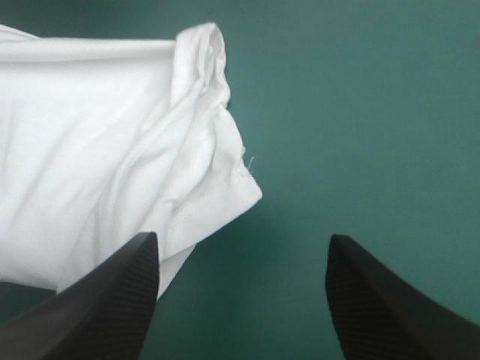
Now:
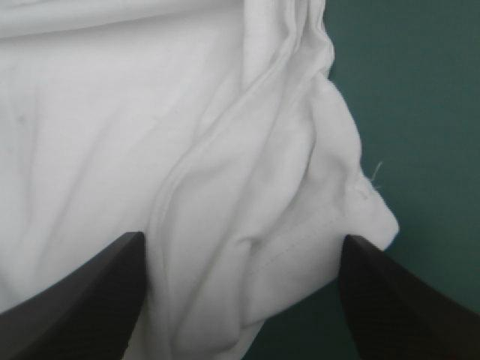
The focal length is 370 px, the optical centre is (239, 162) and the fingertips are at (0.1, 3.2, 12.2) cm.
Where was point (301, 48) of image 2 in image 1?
[209, 89]
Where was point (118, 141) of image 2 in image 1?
[75, 138]
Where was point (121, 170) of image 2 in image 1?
[77, 158]
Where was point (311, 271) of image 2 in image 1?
[209, 221]
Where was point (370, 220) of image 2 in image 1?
[244, 188]
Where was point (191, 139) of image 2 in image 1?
[132, 140]
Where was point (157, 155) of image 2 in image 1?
[106, 148]
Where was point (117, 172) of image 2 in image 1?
[74, 159]
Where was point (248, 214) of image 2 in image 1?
[171, 185]
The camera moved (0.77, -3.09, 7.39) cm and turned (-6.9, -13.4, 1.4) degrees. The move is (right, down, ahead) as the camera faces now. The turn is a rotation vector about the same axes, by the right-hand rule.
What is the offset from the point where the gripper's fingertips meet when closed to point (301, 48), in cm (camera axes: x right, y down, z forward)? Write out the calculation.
In image 1: (209, 89)
Lens distortion: small
Corrected for the turn = (209, 89) rotated by (6.9, 13.4, -1.4) degrees = (294, 40)
Shift in y = 40 - 48 = -8 px, too small to triangulate
Depth by eye ≈ 15.4 cm
Right of the camera = (x - centre x) × depth / focal length = (301 - 239) × 15.4 / 370 = 2.6 cm
Down from the camera = (y - centre y) × depth / focal length = (48 - 162) × 15.4 / 370 = -4.7 cm
From the fingertips = (right, down, depth) - fingertips = (2.6, -4.7, 15.4) - (0.1, 3.2, 12.2) = (2.5, -7.9, 3.2) cm
Is that point where the fingertips would close? no
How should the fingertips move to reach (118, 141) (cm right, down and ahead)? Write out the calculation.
In image 1: (75, 138)
Lens distortion: small
Corrected for the turn = (75, 138) rotated by (6.9, 13.4, -1.4) degrees = (168, 99)
Shift in x = 168 - 118 = 50 px
Pixels from centre = 168 - 239 = -71 px
Depth = (focal length × move right - pixels from centre × move ahead) / shift = (370 × 0.77 - (-71) × 7.39) / 50 = (284.9 - (-524.69)) / 50 = 809.59 / 50 = 16.2 cm
Right of the camera = (x - centre x) × depth / focal length = (118 - 239) × 16.2 / 370 = -5.3 cm
Down from the camera = (y - centre y) × depth / focal length = (141 - 162) × 16.2 / 370 = -0.9 cm
From the fingertips = (right, down, depth) - fingertips = (-5.3, -0.9, 16.2) - (0.1, 3.2, 12.2) = (-5.4, -4.1, 4.0) cm
Is that point where the fingertips would close? no
